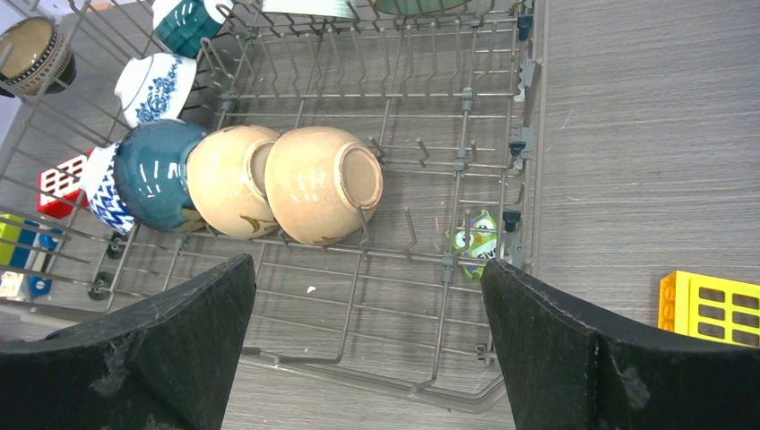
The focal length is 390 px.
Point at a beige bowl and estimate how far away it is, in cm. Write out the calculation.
Pixel: (323, 175)
Opposite edges: (323, 127), (323, 244)
Apparent size = 244 - 127 = 117 px
Actual size: about 10.3 cm
Distance = focal length * actual size / apparent size = 390 * 10.3 / 117 = 34.3 cm
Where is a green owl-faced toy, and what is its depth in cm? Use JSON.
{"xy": [481, 250], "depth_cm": 37.7}
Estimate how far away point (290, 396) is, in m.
0.386
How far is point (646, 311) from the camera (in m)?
0.342
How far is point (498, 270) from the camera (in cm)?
13.1
